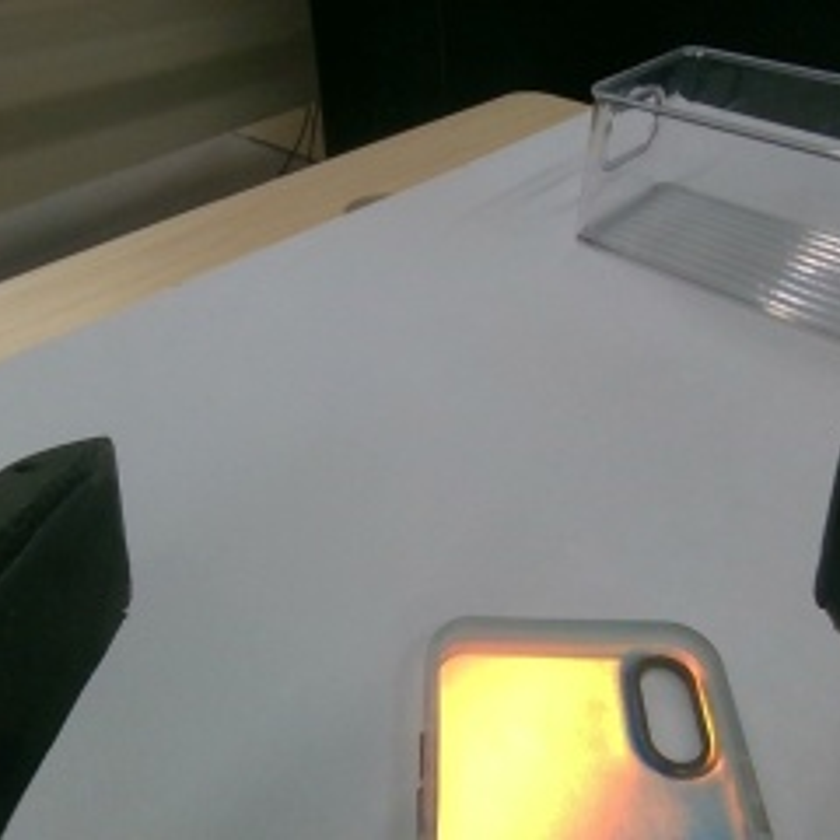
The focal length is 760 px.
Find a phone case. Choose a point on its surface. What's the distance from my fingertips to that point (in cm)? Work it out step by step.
Where the fingertips would meet: at (458, 471), depth ≈ 11.4 cm
Phone case: at (586, 743), depth ≈ 18.3 cm
Ahead = object depth − fingertip depth = 18.3 − 11.4 = 6.9 cm
Right of the fingertips ≈ 3.7 cm
Down from the fingertips ≈ 7.1 cm
Distance = √(ahead² + right² + down²) = √(6.9² + 3.7² + 7.1²) = 10.6 cm
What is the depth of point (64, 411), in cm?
27.7
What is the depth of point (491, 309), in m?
0.331
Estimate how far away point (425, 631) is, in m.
0.208
